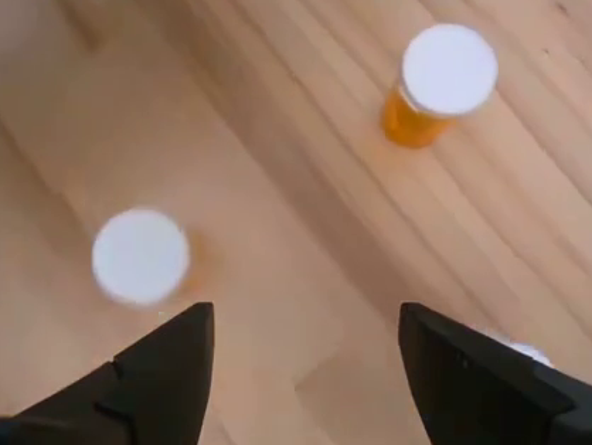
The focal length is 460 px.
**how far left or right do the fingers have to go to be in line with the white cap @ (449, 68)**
Something like 3.0 in to the right.

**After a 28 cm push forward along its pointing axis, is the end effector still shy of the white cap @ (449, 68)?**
No.

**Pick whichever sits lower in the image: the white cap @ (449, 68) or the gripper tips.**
The gripper tips are lower in the image.

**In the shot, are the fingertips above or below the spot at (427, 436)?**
In the shot, the fingertips are above the spot at (427, 436).

